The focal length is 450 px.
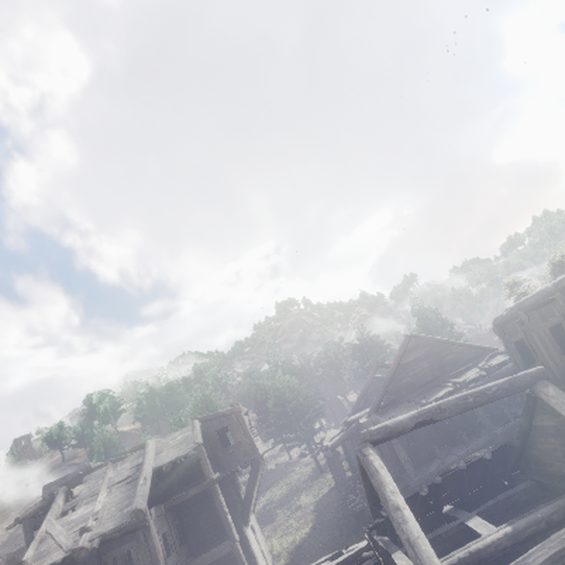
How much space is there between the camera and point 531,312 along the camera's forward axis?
14538 millimetres

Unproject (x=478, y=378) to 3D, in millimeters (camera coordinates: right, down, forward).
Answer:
(10341, 4979, 23416)

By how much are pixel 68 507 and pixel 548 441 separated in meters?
20.7

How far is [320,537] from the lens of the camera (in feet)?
90.8

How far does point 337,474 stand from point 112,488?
46.4 ft

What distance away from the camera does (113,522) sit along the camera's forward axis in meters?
19.4

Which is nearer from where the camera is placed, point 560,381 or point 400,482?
point 560,381

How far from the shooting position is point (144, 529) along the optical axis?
19.5 metres

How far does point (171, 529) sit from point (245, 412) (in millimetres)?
7218

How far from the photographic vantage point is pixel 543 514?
415 inches

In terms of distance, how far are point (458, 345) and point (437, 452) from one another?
6937mm

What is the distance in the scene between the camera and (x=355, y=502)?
76.4ft

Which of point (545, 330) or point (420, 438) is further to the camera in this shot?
point (420, 438)

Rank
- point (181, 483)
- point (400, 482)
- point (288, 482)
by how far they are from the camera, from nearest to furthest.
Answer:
point (400, 482) → point (181, 483) → point (288, 482)

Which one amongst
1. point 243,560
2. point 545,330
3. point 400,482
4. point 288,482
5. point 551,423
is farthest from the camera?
point 288,482

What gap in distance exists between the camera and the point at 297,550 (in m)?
28.6

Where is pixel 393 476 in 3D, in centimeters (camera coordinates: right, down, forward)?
(572, 975, 2326)

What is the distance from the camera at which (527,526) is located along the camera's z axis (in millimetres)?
10470

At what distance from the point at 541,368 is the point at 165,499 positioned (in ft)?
64.4

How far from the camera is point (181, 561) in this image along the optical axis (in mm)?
21392

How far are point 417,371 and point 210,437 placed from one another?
11984 mm

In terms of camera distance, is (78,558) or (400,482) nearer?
(78,558)

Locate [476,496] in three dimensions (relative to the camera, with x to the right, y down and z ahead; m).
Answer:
(6.38, 6.92, 14.82)
